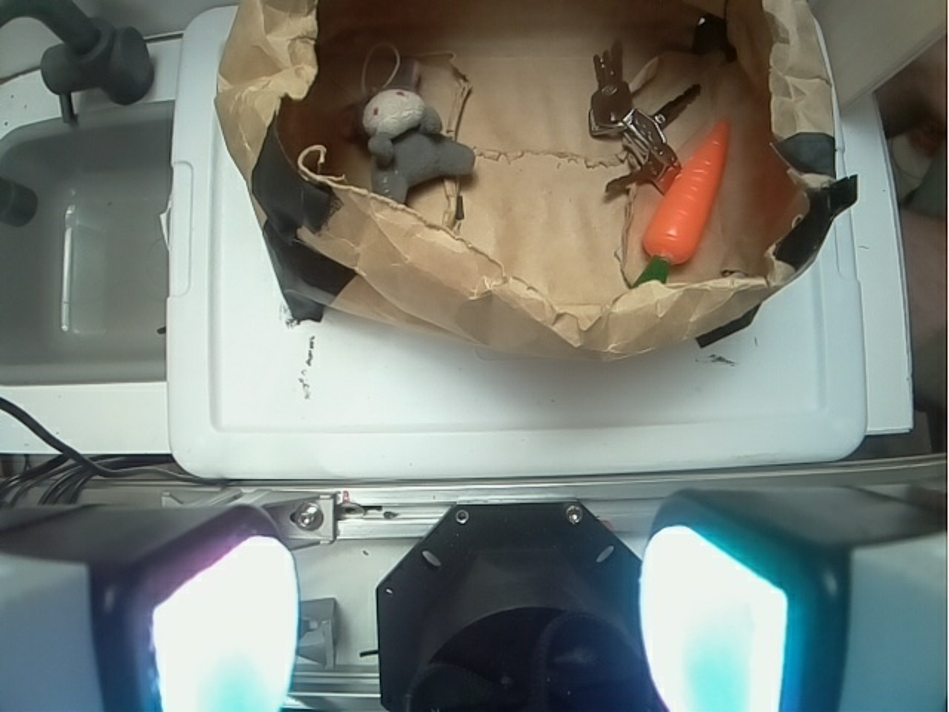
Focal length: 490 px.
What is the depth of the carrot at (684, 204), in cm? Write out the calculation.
True size ~ 2.7 cm
Edges: (664, 196), (709, 214)
Size in the image = sqrt((709 - 664)**2 + (214 - 196)**2) = 48 px
Distance = focal length * true size / size in the image = 490 * 2.7 / 48 = 27.6 cm
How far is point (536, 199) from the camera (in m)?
0.287
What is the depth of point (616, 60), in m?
0.285
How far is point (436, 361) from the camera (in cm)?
28.3
